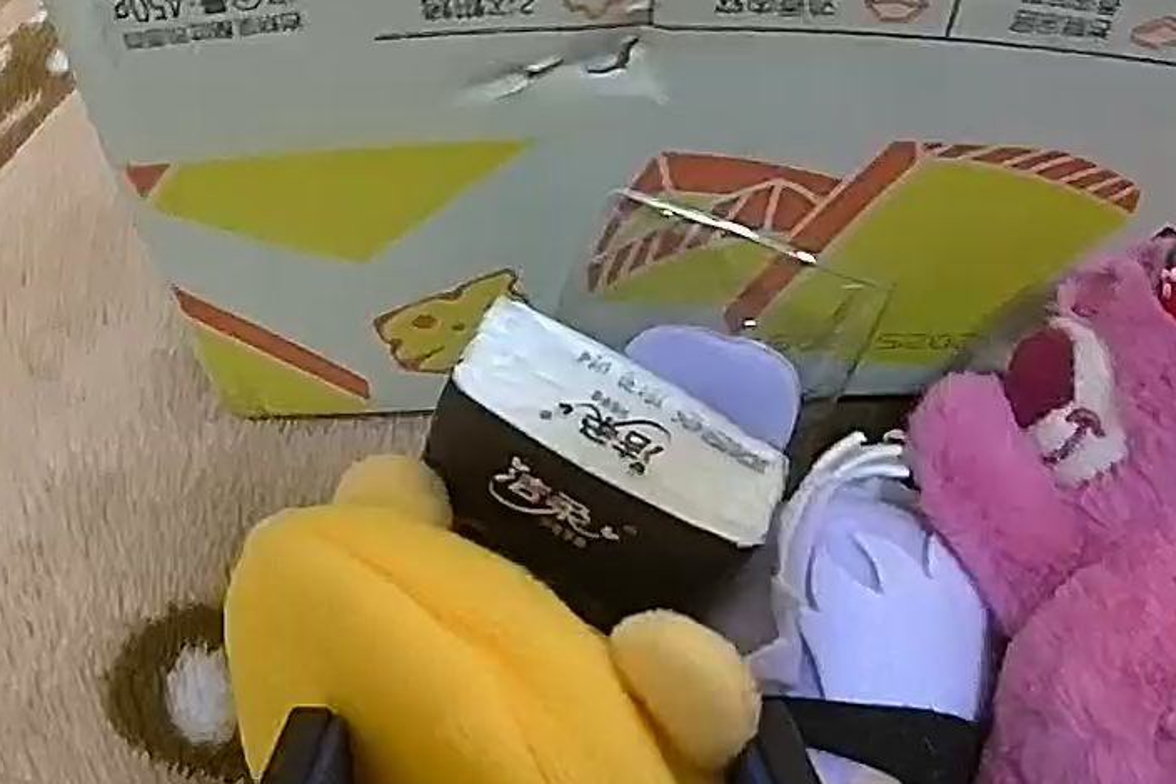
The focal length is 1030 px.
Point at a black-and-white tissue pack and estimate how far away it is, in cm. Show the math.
Pixel: (601, 491)
Endpoints: (443, 391), (743, 568)
Size in pixels = sqrt((743 - 443)^2 + (568 - 391)^2) = 348 px
Physical size ≈ 4.4 cm
Depth = focal length * physical size / size in pixels = 1030 * 4.4 / 348 = 13.0 cm
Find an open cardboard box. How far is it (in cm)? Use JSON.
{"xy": [768, 49], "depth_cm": 12.6}
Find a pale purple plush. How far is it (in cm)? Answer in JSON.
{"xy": [868, 599], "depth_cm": 12.9}
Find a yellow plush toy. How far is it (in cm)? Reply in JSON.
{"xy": [484, 749], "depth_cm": 9.9}
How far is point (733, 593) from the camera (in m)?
0.129
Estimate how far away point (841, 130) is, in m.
0.139
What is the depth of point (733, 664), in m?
0.105
